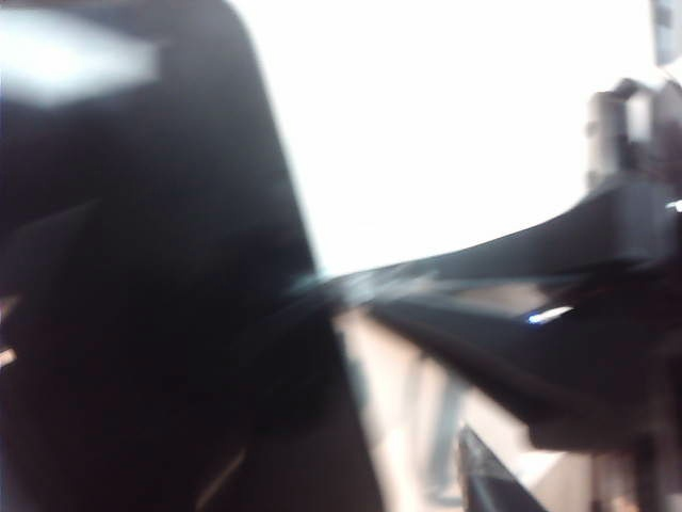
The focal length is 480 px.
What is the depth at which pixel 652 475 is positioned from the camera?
0.414 ft

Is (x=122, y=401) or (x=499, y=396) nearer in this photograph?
(x=122, y=401)

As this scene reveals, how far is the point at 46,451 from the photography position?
0.091 meters

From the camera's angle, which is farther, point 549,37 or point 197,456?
point 549,37

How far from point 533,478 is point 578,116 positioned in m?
0.199

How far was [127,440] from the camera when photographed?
0.334ft

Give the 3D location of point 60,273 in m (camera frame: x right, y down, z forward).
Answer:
(-0.055, 0.003, 0.092)

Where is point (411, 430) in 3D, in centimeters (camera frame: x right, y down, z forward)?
(2.2, 6.3, 17.5)

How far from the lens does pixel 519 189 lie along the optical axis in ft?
0.752

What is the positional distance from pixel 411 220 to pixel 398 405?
0.065 meters

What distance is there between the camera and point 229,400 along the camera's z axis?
11.9cm

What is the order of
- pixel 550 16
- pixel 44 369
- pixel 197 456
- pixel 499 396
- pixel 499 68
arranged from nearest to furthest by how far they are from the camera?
pixel 44 369
pixel 197 456
pixel 499 396
pixel 499 68
pixel 550 16

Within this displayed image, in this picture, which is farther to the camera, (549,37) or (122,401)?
(549,37)

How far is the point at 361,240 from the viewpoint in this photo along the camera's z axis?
0.152 m

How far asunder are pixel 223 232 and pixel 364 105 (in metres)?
0.064

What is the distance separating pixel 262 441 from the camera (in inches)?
4.98

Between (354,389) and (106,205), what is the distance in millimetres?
90

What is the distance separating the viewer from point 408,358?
17.3 cm

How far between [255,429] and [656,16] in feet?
1.354

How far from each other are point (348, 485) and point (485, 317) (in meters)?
0.069

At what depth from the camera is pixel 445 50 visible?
0.600ft

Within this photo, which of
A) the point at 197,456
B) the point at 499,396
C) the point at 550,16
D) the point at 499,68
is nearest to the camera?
the point at 197,456

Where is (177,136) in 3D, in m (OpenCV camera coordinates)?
(-0.038, -0.027, 0.108)
